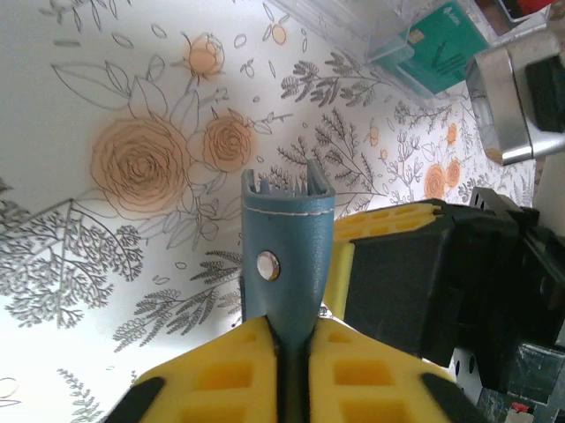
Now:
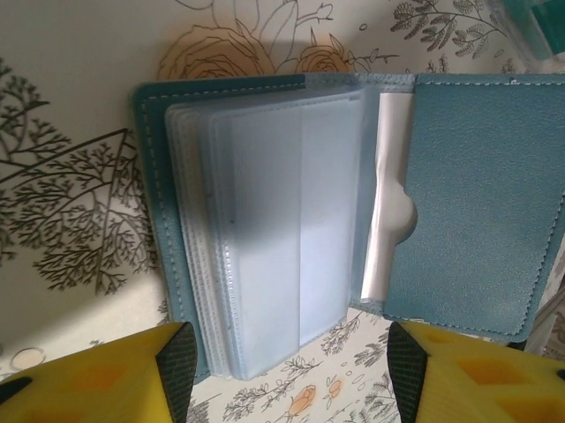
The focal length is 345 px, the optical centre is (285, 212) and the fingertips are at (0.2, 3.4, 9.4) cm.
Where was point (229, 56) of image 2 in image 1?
[147, 137]
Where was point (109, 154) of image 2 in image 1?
[60, 218]
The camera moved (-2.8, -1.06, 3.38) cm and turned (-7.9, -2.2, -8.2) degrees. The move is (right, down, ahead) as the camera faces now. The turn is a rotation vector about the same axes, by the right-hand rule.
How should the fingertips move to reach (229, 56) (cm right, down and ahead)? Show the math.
Match in image 1: (147, 137)
Lens distortion: small
Without the rotation = (147, 137) rotated by (7.9, 2.2, 8.2) degrees = (172, 68)
Disparity in x = 172 - 229 = -57 px
Pixels from centre = 172 - 285 = -113 px
Depth = (focal length × move right - pixels from centre × move ahead) / disparity = (345 × (-2.8) - (-113) × 3.38) / (-57) = (-966 - (-381.94)) / (-57) = -584.06 / (-57) = 10.2 cm
Right of the camera = (x - centre x) × depth / focal length = (229 - 285) × 10.2 / 345 = -1.7 cm
Down from the camera = (y - centre y) × depth / focal length = (56 - 212) × 10.2 / 345 = -4.6 cm
From the fingertips = (right, down, depth) - fingertips = (-1.7, -4.6, 10.2) - (0.2, 3.4, 9.4) = (-1.9, -8.0, 0.8) cm
Between the fingers? no
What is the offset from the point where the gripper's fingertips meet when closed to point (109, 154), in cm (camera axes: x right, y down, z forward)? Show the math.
Match in image 1: (60, 218)
Lens distortion: small, but there's too little parallax to triangulate reliably
Depth ≈ 8.9 cm
Right of the camera = (x - centre x) × depth / focal length = (109 - 285) × 8.9 / 345 = -4.5 cm
Down from the camera = (y - centre y) × depth / focal length = (154 - 212) × 8.9 / 345 = -1.5 cm
From the fingertips = (right, down, depth) - fingertips = (-4.5, -1.5, 8.9) - (0.2, 3.4, 9.4) = (-4.7, -4.9, -0.5) cm
Between the fingers? no
